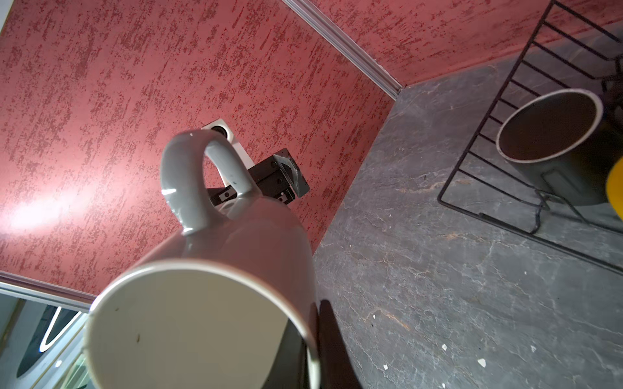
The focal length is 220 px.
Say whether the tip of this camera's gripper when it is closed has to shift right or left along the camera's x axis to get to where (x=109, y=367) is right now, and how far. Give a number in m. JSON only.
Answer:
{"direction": "left", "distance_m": 0.072}

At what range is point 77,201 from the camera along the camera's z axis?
0.601 m

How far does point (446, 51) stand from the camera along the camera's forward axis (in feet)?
1.757

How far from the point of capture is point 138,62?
57.9 centimetres

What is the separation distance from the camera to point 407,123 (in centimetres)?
63.0

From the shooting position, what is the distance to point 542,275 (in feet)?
0.881

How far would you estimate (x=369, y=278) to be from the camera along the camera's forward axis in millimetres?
505

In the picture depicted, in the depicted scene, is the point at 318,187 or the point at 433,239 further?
the point at 318,187

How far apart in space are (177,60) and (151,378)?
0.714 metres

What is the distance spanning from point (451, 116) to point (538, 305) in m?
0.378

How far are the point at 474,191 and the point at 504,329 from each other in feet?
0.652

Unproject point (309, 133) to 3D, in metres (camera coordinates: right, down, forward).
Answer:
(0.006, -0.177, 0.743)

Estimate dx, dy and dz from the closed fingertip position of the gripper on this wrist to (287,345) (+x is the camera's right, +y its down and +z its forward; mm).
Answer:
(-5, -4, -25)

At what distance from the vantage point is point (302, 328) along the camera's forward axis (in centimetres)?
6.9

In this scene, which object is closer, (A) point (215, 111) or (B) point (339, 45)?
(A) point (215, 111)

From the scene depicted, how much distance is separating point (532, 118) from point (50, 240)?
1.045 metres

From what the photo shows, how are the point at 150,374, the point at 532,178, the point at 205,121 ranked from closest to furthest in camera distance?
the point at 150,374, the point at 532,178, the point at 205,121

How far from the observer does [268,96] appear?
68.3 cm

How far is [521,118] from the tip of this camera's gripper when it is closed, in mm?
315

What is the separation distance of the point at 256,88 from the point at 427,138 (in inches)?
19.68

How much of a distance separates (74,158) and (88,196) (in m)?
0.102

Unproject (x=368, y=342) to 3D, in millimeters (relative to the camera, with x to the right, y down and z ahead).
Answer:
(121, 286, 433)

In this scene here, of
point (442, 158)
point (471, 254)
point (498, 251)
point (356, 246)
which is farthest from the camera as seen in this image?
point (356, 246)

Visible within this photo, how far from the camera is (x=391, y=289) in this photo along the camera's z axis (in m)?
0.441

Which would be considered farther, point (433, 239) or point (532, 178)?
point (433, 239)

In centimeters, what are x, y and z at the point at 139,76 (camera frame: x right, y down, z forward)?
(-45.1, -28.2, 58.4)

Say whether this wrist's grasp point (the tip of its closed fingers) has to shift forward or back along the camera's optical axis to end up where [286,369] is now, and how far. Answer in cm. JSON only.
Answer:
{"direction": "back", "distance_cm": 3.4}
